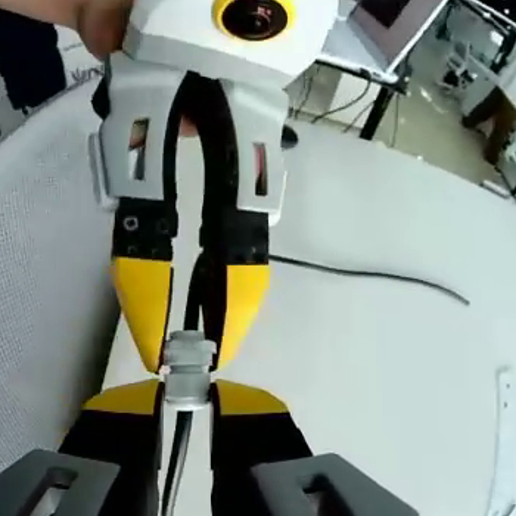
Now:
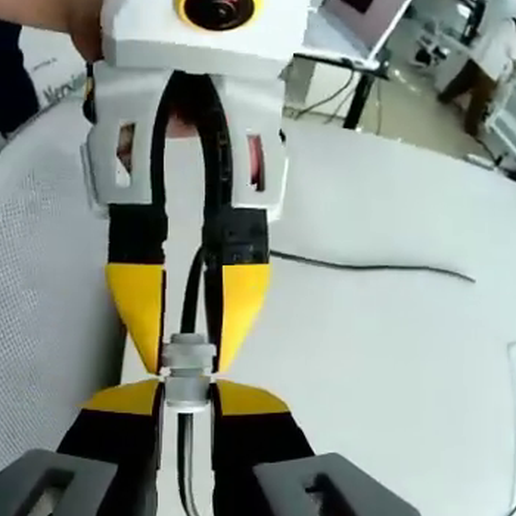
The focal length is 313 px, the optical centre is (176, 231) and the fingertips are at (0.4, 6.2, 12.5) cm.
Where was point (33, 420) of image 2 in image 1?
[23, 410]
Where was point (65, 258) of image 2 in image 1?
[67, 246]
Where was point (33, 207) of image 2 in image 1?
[40, 193]
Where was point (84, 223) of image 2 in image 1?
[89, 212]
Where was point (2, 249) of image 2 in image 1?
[4, 234]
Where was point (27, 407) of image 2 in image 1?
[18, 397]
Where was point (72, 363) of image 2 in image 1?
[65, 353]
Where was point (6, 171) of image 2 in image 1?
[18, 155]
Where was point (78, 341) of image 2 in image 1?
[72, 330]
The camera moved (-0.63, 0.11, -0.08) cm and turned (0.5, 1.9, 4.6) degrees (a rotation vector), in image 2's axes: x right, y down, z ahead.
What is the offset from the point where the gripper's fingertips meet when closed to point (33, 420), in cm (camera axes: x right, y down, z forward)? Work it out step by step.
Same point in image 1: (23, 410)
Lens distortion: too large to triangulate
Estimated depth ≈ 20.5 cm
Right of the camera ≈ -11.9 cm
Down from the camera ≈ 15.8 cm
Offset = (right, down, depth) - fingertips = (-11.9, 15.8, 20.5) - (0.4, 6.2, 12.5) = (-12.3, 9.6, 8.0) cm
Between the fingers? no
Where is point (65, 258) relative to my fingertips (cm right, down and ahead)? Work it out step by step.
Same point in image 1: (67, 246)
Lens distortion: small
With the camera's turn undone = (67, 246) rotated by (-0.5, -1.9, -4.6) degrees = (57, 258)
Disparity in x = 57 - 65 = -8 px, too small to triangulate
Estimated depth ≈ 27.8 cm
Right of the camera ≈ -10.3 cm
Down from the camera ≈ 2.6 cm
Offset = (right, down, depth) - fingertips = (-10.3, 2.6, 27.8) - (0.4, 6.2, 12.5) = (-10.7, -3.6, 15.3) cm
Between the fingers? no
